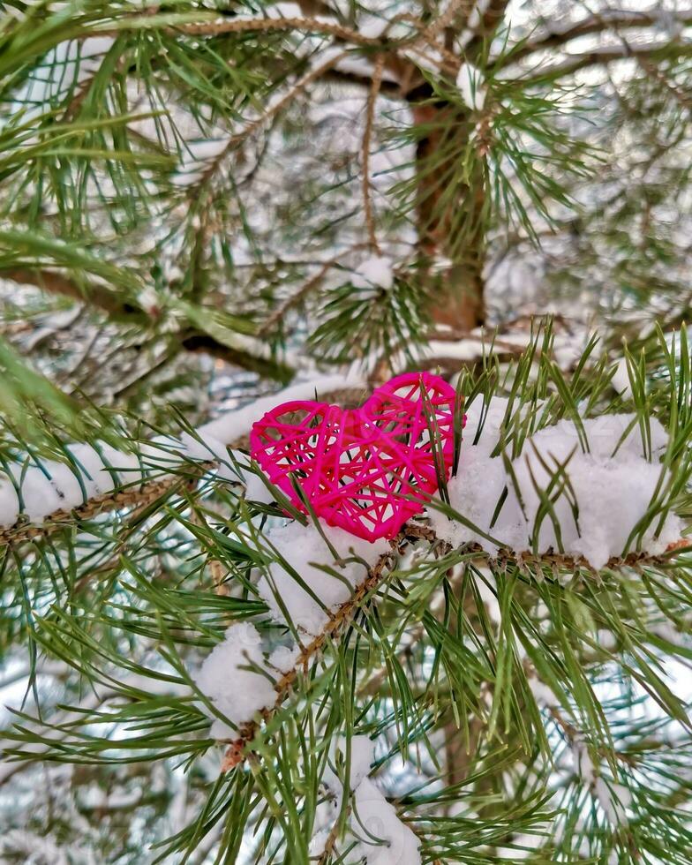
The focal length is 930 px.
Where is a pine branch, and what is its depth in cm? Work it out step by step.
Location: (323, 636)
Opposite edges: (222, 770), (415, 525)
Span in pixels = √((415 − 222)² + (770 − 525)²) = 312 px
True span ≈ 9.6 cm
Depth = focal length × true span / span in pixels = 930 × 9.6 / 312 = 28.6 cm
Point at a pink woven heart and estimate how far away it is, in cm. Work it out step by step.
Location: (363, 454)
Opposite edges: (266, 471), (453, 436)
Span in pixels = √((453 − 266)² + (471 − 436)²) = 190 px
True span ≈ 6.1 cm
Depth = focal length × true span / span in pixels = 930 × 6.1 / 190 = 29.9 cm
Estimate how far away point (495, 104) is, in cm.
43.3
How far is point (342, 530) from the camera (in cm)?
29.9
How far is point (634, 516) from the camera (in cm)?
25.8
